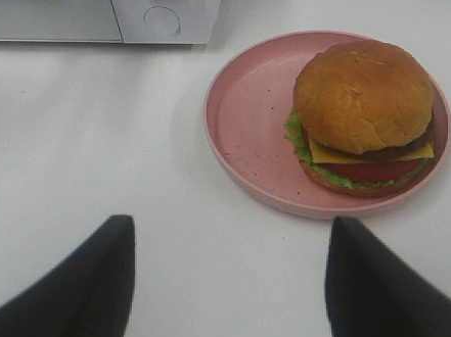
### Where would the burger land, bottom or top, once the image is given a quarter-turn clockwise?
bottom

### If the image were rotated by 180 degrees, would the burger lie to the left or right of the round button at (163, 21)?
left

